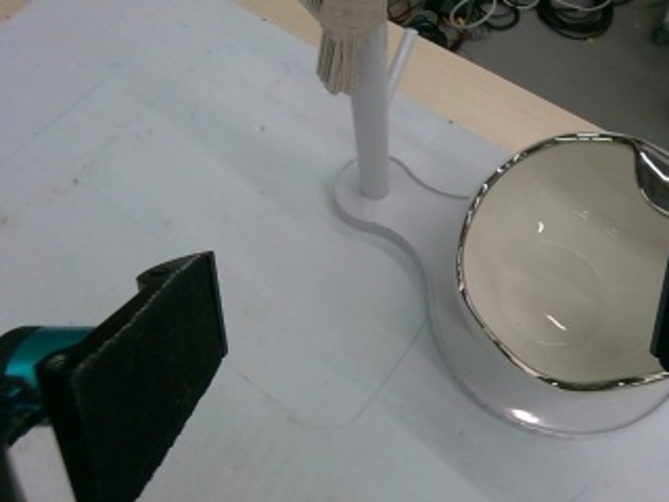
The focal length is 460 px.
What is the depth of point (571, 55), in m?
1.334
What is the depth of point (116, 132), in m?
0.359
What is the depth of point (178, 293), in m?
0.077
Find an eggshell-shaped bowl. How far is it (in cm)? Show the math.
Position in the image: (584, 210)
Opposite edges: (515, 420), (642, 140)
Span in pixels = √((642 - 515)² + (420 - 140)²) = 307 px
True span ≈ 16.5 cm
Depth = focal length × true span / span in pixels = 460 × 16.5 / 307 = 24.7 cm
